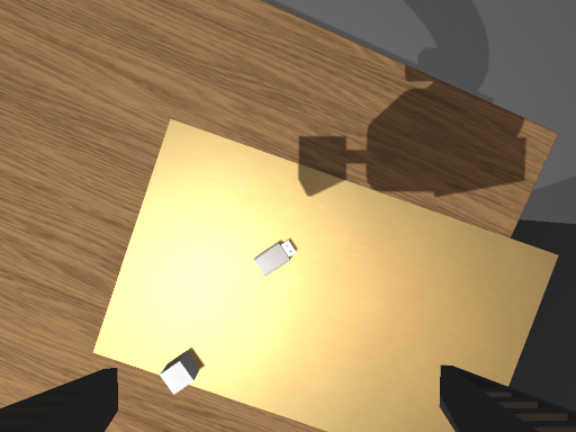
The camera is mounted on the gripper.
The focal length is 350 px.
The sideways and vertical offset from the gripper's axis to pixel (326, 129) is 5 centimeters right and 13 centimeters up.
The arm brings its fingertips to the plug by translating the gripper 1 centimeter left, 0 centimeters up and 23 centimeters forward.
Seen from the wrist camera, the cube is offset from the fingertips by 9 centimeters left.
To face pixel (277, 124) head-on, the hand should translate 0 centimeters left and 13 centimeters up.
For the arm to point straight at pixel (484, 135), its up/down shift in the gripper's own frame is 12 centimeters up.
The lateral shift required before the jaws line up with pixel (484, 135) is 20 centimeters right.
